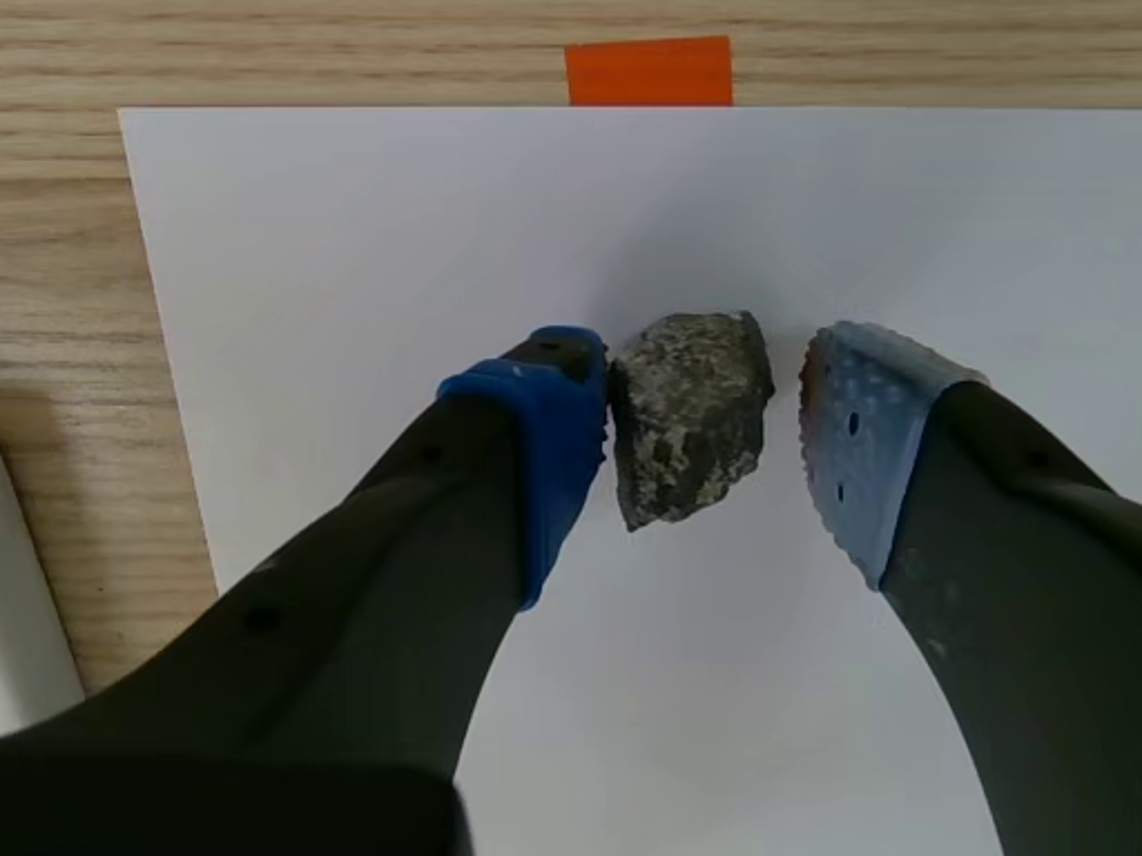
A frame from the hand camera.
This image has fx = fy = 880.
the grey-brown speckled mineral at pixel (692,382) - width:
2.1 cm
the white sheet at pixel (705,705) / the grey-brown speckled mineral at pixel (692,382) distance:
6.1 cm
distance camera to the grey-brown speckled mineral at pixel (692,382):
12.3 cm
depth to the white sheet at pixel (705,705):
14.8 cm
